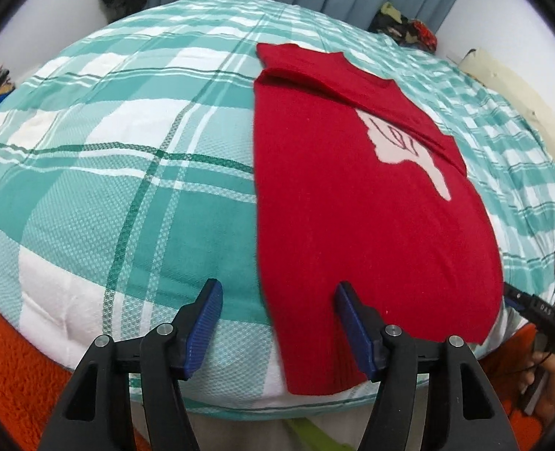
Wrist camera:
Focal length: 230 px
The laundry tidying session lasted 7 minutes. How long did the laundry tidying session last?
It lasted 7 minutes.
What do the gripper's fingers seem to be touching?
Red cloth and the cover beneath it
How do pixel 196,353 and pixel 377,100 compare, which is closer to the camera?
Pixel 196,353 is in front.
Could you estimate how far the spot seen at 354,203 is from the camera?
Its depth is about 15.2 centimetres.
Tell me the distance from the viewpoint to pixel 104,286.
Estimated at 8.8 centimetres.
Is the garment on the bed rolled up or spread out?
It is spread out mostly flat on the bed.
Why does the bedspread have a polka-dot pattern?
It's checked, not polka-dotted.
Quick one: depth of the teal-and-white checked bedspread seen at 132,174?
12.2 centimetres.
